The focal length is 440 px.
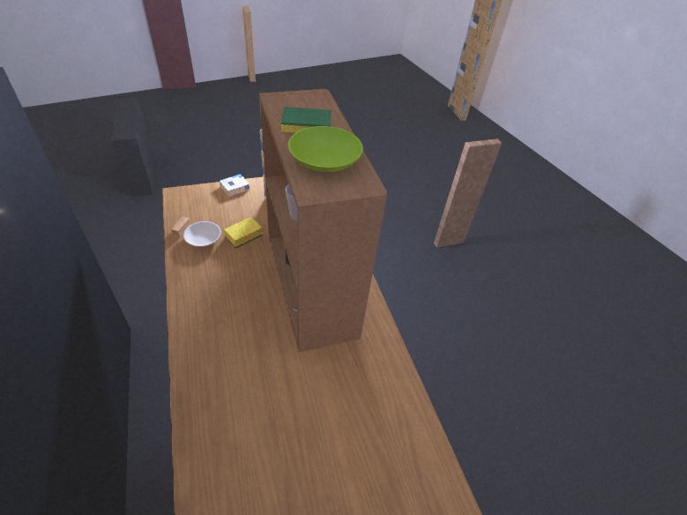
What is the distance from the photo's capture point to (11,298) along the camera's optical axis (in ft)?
3.439

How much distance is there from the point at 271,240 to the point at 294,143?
579 millimetres

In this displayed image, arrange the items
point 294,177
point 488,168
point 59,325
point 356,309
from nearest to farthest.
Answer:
point 294,177, point 356,309, point 59,325, point 488,168

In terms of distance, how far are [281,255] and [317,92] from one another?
1.701 feet

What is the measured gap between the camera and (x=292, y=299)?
4.220 feet

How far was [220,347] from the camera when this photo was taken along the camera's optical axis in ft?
3.863

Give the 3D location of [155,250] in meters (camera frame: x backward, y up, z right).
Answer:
(-2.497, 0.038, -1.070)

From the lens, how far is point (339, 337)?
1.190 metres

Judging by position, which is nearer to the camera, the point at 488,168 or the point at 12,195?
the point at 12,195

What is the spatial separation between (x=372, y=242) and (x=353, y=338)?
14.67 inches

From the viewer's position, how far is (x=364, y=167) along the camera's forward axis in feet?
3.005

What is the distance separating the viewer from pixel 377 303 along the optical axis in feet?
4.325

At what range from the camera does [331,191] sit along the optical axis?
2.796 feet

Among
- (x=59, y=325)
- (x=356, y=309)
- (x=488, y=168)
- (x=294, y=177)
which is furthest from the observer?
(x=488, y=168)

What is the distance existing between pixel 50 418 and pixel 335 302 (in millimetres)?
808

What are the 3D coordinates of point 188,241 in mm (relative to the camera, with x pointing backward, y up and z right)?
(-1417, 53, -502)

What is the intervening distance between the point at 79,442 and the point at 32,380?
0.332m

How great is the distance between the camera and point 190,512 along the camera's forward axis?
906 mm

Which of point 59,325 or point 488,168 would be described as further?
point 488,168

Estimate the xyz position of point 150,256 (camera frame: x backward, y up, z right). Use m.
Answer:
(-2.466, 0.007, -1.087)

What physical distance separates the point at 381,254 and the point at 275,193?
1455 millimetres

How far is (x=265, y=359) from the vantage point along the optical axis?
3.812ft
